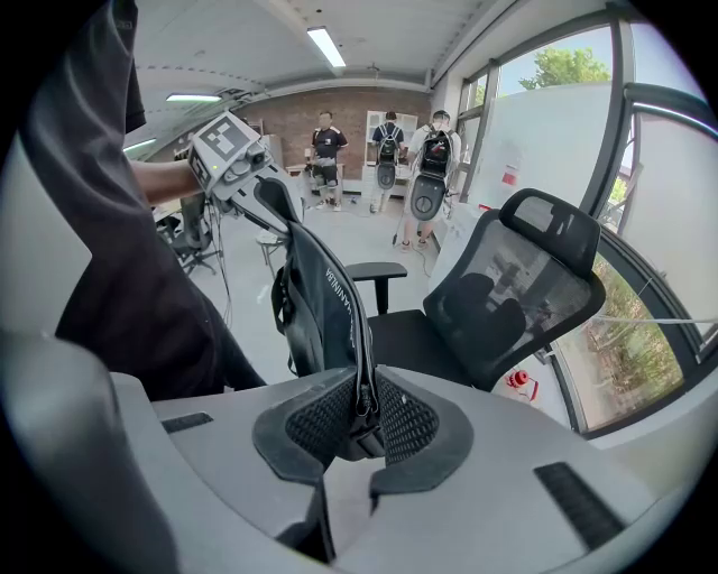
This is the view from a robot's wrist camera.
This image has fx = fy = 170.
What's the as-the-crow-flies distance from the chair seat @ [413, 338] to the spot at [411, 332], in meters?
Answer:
0.028 m
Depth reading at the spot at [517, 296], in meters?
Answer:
0.456 m
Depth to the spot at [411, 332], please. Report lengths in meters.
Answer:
0.718 m
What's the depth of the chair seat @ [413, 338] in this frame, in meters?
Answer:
0.699 m
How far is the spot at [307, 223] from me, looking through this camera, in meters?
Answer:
2.694 m
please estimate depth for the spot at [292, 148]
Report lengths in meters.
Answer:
3.266 m
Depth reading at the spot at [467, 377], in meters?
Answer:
0.567 m
